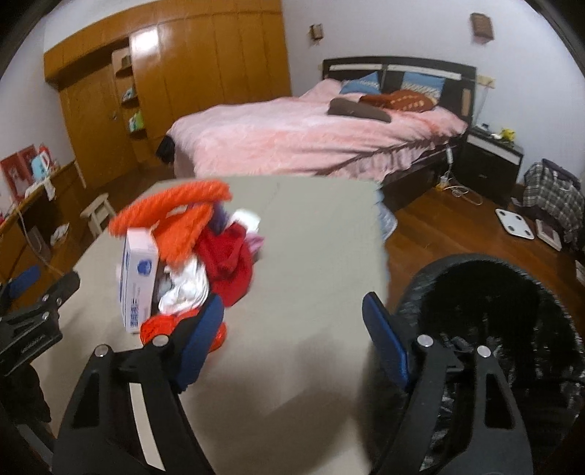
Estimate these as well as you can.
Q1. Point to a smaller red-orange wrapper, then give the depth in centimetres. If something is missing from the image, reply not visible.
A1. (165,325), 16.9 centimetres

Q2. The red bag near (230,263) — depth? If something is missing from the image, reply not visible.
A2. Measured from the camera, the red bag near (230,263) is 20.3 centimetres away.

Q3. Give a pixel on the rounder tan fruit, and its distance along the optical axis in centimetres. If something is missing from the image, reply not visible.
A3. not visible

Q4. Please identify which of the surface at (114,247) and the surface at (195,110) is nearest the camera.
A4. Of the surface at (195,110) and the surface at (114,247), the one nearer the lens is the surface at (114,247).

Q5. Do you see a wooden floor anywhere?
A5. Yep

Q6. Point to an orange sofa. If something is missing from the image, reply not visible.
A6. not visible

